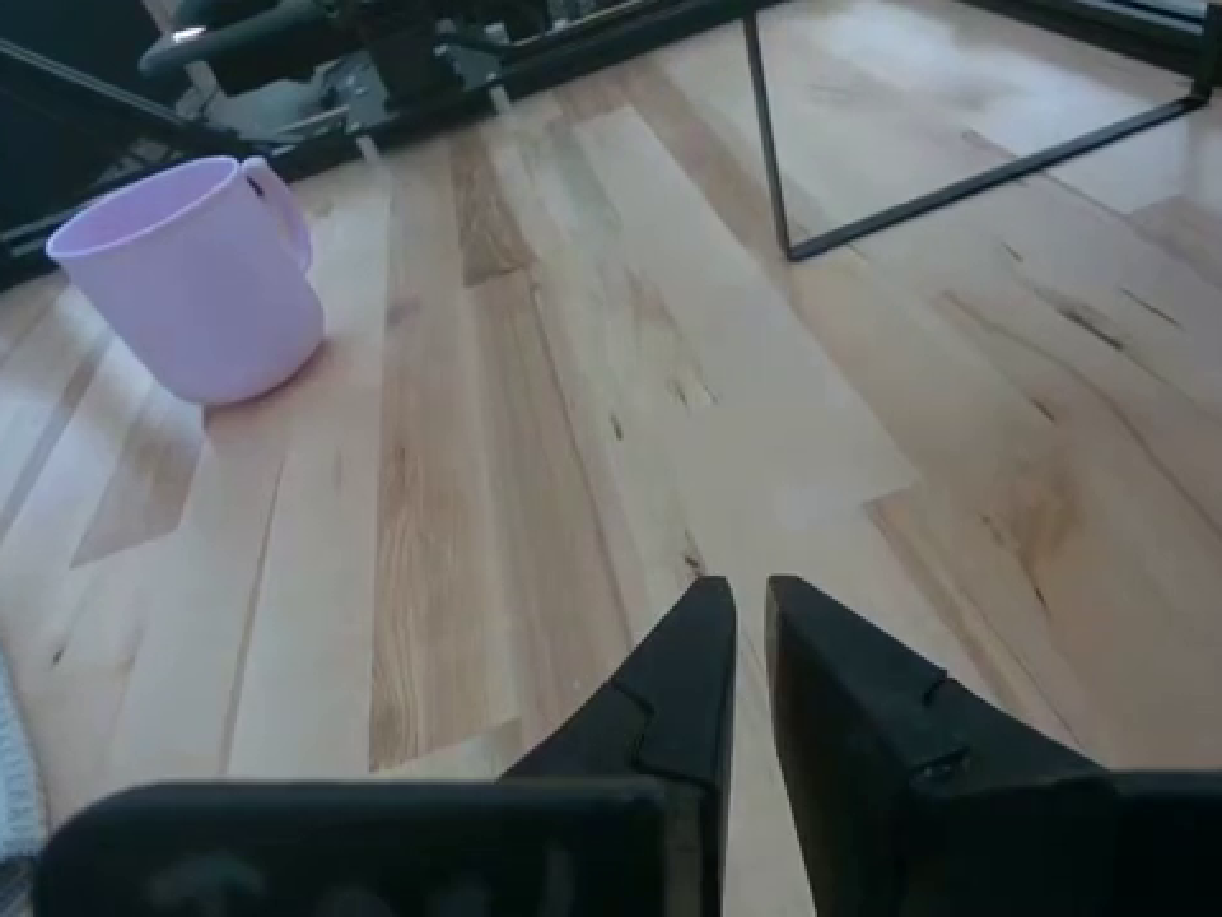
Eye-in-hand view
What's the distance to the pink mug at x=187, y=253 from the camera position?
Around 34.3 cm
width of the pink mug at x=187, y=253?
Around 10.7 cm
